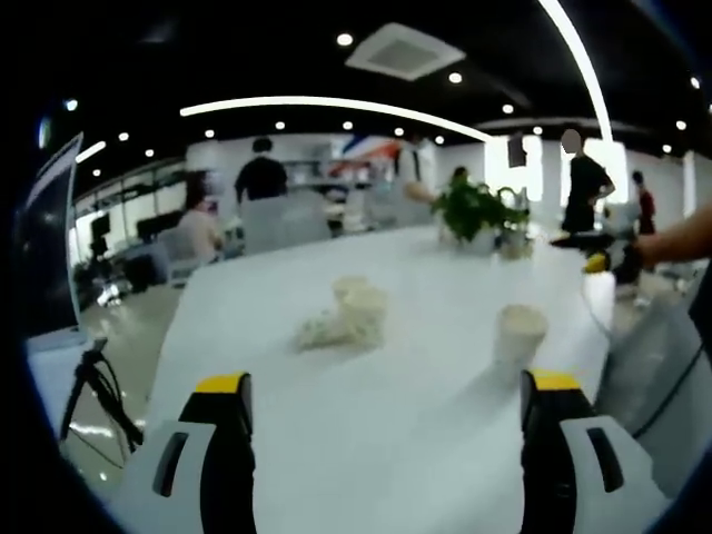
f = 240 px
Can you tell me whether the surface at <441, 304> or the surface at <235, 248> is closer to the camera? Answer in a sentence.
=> Between the surface at <441, 304> and the surface at <235, 248>, the one closer to the camera is the surface at <441, 304>.
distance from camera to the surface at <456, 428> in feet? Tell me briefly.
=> The depth at the surface at <456, 428> is 0.7 feet.
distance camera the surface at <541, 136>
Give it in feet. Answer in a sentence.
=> Relative to the camera, the surface at <541, 136> sits at a depth of 12.3 feet.
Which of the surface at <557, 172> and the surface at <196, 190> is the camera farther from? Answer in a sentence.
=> Of the surface at <557, 172> and the surface at <196, 190>, the one farther from the camera is the surface at <557, 172>.
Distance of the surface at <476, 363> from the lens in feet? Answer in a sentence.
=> The estimated depth of the surface at <476, 363> from the camera is 1.1 feet.
